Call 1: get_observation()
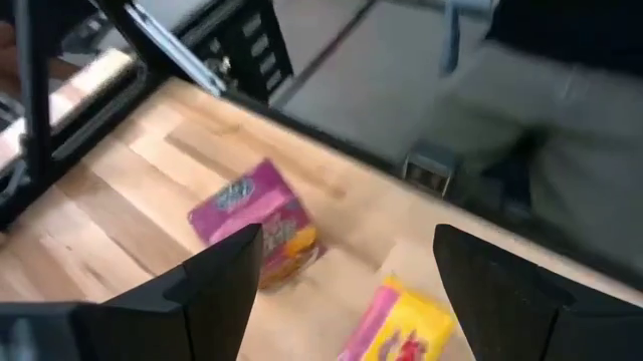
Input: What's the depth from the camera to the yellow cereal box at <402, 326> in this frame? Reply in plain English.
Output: Around 170 millimetres.
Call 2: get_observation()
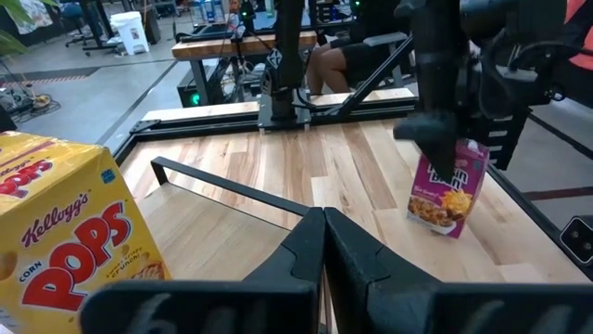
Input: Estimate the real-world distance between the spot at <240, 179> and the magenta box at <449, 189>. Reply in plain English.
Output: My estimate is 364 millimetres.
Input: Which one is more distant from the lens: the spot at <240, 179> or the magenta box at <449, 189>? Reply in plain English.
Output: It's the spot at <240, 179>.
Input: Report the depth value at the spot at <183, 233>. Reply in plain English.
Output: It's about 271 millimetres away.
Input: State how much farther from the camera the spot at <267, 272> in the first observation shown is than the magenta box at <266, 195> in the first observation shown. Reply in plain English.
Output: It's 53 millimetres deeper.
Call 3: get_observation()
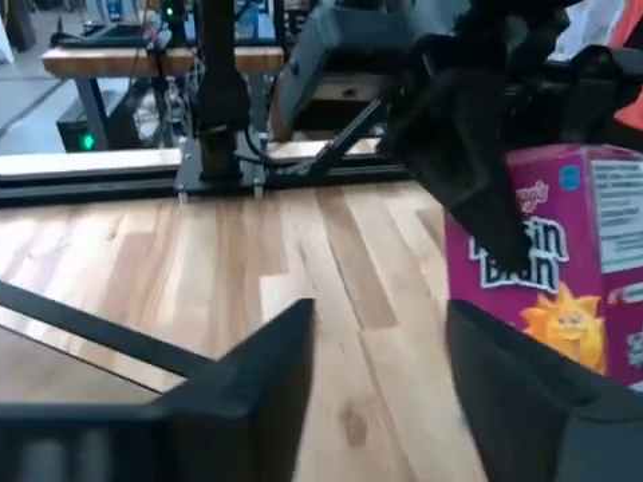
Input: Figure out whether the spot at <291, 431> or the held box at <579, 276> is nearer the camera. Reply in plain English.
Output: The spot at <291, 431> is in front.
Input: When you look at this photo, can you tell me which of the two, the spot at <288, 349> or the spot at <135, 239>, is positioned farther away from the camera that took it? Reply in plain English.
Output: The spot at <135, 239>.
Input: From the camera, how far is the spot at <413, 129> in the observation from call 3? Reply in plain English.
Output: 181 millimetres, roughly.
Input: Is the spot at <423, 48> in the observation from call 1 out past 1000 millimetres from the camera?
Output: yes
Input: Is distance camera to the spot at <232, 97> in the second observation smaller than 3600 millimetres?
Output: yes
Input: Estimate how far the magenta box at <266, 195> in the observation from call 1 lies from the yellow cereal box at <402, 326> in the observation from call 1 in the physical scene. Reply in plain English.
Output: My estimate is 117 millimetres.
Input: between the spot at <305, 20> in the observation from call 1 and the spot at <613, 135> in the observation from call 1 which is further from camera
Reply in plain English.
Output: I think the spot at <305, 20> in the observation from call 1.
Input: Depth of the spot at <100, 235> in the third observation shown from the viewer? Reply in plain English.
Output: It's 572 millimetres away.
